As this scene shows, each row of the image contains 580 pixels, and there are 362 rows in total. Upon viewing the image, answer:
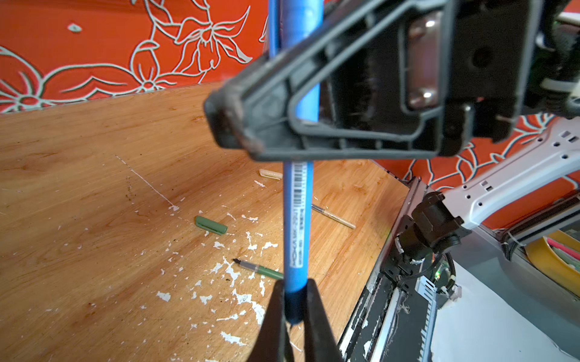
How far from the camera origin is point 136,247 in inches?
12.51

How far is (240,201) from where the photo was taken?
1.408 ft

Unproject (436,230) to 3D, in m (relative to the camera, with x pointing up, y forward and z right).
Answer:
(-0.097, 0.375, 0.261)

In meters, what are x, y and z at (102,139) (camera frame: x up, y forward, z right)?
(0.068, 0.427, -0.405)

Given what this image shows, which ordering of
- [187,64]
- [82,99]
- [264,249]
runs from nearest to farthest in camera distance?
[264,249], [82,99], [187,64]

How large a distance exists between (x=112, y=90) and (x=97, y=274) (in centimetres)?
46.6

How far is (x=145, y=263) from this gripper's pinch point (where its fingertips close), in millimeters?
320

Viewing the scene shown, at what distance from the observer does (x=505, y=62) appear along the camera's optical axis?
72mm

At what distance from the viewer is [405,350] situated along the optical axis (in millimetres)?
336

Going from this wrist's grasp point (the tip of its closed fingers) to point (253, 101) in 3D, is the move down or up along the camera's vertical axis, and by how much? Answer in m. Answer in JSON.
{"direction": "up", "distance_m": 0.068}

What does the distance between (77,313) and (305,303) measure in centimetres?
34.3

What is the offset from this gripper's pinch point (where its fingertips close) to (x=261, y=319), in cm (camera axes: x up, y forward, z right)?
(-15.4, 21.1, -5.0)

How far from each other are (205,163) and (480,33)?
479mm

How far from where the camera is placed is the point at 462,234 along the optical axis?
0.360 metres

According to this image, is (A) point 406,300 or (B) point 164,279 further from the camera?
(A) point 406,300

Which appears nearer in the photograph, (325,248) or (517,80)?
(517,80)

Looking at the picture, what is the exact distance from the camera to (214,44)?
26.52 inches

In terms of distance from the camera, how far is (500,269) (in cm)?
52.9

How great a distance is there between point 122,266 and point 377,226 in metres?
0.496

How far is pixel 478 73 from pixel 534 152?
35.5cm

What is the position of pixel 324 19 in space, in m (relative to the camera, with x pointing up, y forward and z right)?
(0.045, 0.064, 0.009)

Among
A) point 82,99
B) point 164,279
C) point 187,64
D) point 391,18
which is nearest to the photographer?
point 391,18

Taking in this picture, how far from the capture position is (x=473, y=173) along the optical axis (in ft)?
1.985

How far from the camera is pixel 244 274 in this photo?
33.9 cm

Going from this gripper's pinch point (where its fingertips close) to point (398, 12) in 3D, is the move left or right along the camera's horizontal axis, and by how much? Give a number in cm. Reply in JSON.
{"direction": "right", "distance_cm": 3.3}

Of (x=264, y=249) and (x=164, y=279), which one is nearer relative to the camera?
(x=164, y=279)

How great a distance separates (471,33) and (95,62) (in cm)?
70.1
